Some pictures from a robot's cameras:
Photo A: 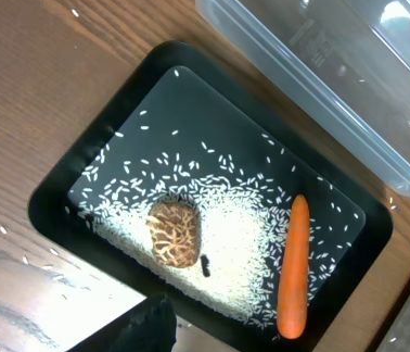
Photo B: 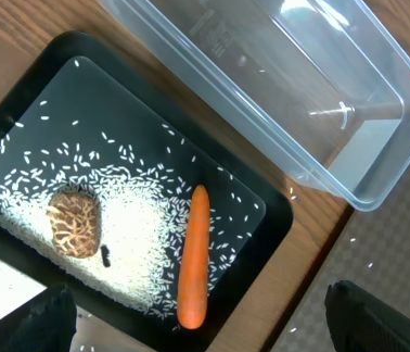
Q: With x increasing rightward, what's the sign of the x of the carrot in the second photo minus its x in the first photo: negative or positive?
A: Negative.
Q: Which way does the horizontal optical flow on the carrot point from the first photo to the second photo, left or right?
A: Left.
